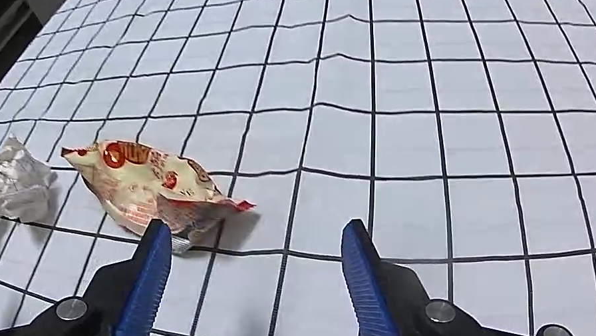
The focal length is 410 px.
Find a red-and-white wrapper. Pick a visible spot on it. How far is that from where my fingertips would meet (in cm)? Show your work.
Where the fingertips would meet: at (259, 251), depth ≈ 12.9 cm
Red-and-white wrapper: at (140, 183), depth ≈ 21.3 cm
Forward = object depth - fingertip depth = 21.3 - 12.9 = 8.4 cm
Right of the fingertips ≈ -6.3 cm
Down from the fingertips ≈ -1.2 cm
Distance = √(forward² + right² + down²) = √(8.4² + (-6.3)² + (-1.2)²) = 10.6 cm
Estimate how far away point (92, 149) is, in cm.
22.2
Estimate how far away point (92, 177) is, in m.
0.216
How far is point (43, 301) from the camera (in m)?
0.203
